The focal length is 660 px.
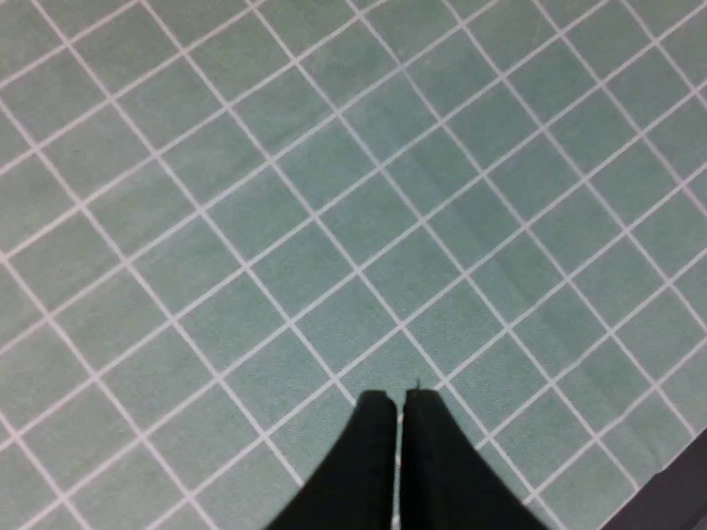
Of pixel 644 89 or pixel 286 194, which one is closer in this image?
pixel 286 194

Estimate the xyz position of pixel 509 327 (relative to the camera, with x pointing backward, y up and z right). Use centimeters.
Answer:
(-37.6, -3.6, 8.9)

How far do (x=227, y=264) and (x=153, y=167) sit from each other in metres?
0.067

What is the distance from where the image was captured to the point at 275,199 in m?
0.374

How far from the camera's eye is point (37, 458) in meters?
0.342

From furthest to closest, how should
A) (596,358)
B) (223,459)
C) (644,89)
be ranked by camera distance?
(644,89) → (596,358) → (223,459)

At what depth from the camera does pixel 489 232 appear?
38.3 centimetres

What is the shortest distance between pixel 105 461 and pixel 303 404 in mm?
103

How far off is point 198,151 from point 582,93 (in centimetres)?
23.1

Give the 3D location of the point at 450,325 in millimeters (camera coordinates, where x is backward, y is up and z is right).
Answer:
(-373, -34, 55)

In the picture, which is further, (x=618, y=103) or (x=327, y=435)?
(x=618, y=103)

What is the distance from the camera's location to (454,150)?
389 mm

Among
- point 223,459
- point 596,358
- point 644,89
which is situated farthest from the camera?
point 644,89

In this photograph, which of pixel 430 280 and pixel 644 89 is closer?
pixel 430 280

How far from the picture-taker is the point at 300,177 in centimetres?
37.7

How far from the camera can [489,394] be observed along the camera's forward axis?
1.210 feet

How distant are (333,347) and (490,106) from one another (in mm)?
171

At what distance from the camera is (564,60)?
404mm

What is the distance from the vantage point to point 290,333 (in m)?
0.363

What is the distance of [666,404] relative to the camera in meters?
0.379

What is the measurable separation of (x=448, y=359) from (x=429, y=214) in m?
0.084

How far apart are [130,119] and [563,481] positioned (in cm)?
31.2

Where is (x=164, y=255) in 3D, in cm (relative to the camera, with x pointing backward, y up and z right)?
(-36.4, 0.5, -10.1)
